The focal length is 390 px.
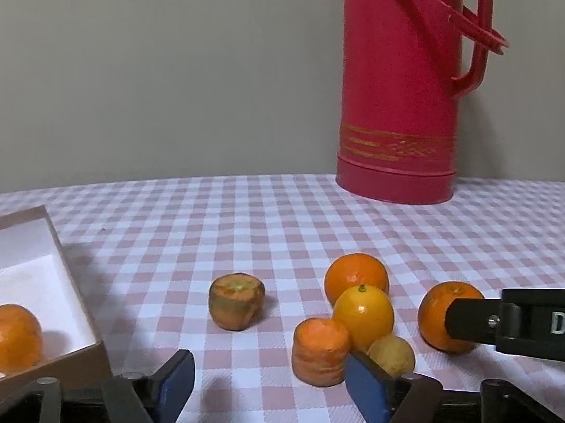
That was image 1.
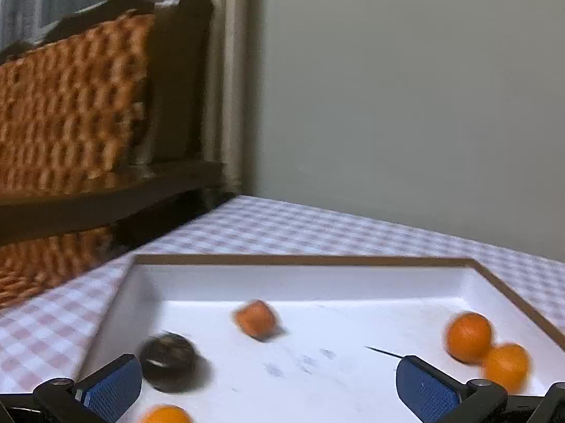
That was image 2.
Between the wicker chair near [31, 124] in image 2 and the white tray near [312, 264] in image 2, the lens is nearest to the white tray.
